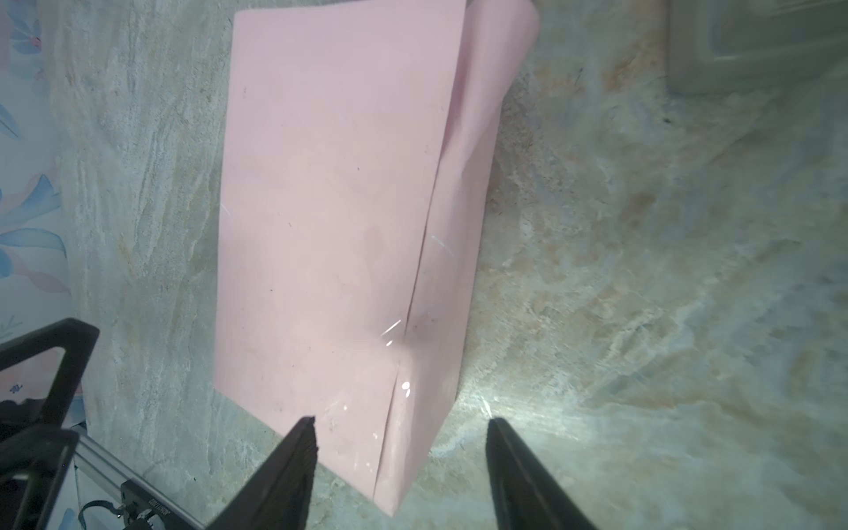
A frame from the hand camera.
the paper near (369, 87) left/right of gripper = left
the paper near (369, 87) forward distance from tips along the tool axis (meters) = 0.075
